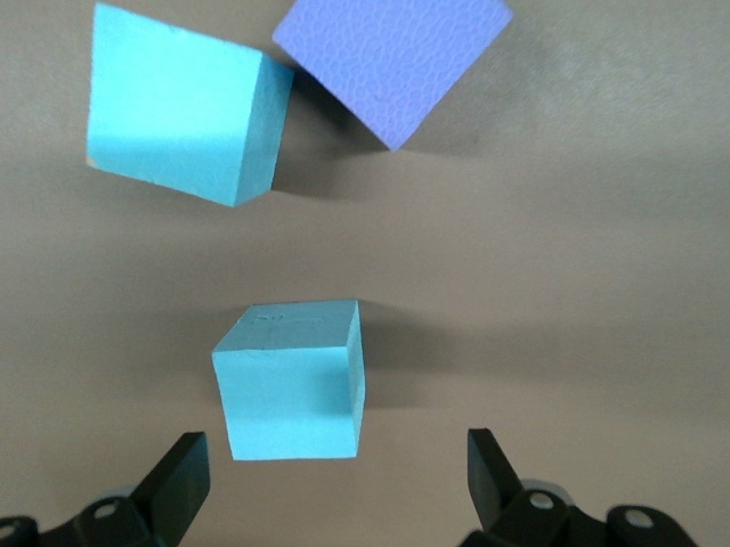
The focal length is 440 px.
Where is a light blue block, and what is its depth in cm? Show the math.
Position in the image: (188, 107)
Edges: (159, 183), (201, 34)
Size in pixels = √((201 - 159)² + (183 - 34)²) = 155 px
Actual size ≈ 5.8 cm
Depth = focal length × actual size / size in pixels = 440 × 5.8 / 155 = 16.5 cm
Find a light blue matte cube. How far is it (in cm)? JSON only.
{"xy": [290, 369], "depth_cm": 19.3}
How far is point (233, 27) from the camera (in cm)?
20.7
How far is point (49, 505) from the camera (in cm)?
30.1
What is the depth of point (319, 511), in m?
0.292
